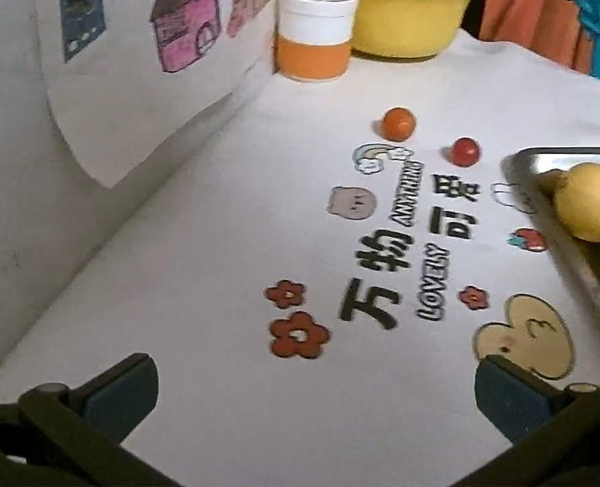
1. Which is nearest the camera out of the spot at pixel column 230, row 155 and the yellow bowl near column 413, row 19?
The spot at pixel column 230, row 155.
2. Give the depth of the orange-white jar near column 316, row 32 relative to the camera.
47 cm.
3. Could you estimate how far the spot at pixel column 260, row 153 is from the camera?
39 cm.
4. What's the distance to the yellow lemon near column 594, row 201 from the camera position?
29 cm.
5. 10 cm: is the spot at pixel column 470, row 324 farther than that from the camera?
Yes.
